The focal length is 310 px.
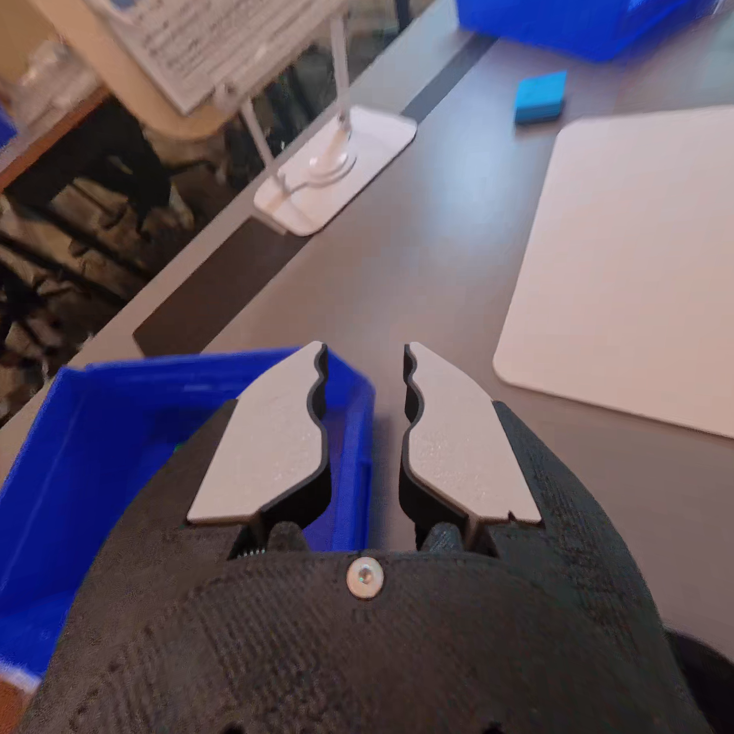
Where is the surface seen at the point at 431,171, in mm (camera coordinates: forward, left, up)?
(387, -81, 246)

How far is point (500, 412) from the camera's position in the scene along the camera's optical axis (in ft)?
0.296

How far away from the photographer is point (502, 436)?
82mm

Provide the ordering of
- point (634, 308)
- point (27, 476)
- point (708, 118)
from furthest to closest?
point (708, 118) → point (27, 476) → point (634, 308)

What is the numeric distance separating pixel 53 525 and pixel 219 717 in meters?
0.382

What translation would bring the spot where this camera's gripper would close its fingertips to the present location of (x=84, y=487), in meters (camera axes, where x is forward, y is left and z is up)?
(0.167, 0.286, -0.130)

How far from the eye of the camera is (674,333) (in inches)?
9.28

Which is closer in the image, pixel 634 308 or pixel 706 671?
pixel 706 671

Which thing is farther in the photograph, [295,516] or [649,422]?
[649,422]

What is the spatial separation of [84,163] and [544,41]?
1.531 metres

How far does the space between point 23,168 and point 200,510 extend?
5.281ft

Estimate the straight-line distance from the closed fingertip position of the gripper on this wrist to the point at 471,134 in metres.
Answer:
0.399

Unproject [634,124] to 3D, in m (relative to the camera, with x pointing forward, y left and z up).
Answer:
(0.317, -0.276, 0.250)

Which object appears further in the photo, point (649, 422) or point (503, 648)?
point (649, 422)

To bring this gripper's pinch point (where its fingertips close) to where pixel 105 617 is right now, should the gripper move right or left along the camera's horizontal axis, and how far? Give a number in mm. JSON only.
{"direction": "left", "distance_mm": 41}

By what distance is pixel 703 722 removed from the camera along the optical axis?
0.132 feet

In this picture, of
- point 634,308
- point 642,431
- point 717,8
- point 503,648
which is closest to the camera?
point 503,648

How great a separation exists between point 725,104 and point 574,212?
6.87 inches

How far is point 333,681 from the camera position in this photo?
4.0 centimetres

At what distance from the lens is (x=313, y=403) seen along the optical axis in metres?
0.096

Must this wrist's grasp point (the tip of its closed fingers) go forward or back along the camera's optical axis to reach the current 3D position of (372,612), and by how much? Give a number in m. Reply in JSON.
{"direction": "back", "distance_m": 0.098}

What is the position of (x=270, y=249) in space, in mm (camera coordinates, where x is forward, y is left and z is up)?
(427, 134, 162)

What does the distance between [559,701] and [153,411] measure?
43.7 centimetres

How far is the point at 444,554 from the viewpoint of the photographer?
0.053 meters

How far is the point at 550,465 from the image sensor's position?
0.243 feet

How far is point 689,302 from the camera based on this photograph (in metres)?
0.240

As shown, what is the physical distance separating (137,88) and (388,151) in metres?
0.283
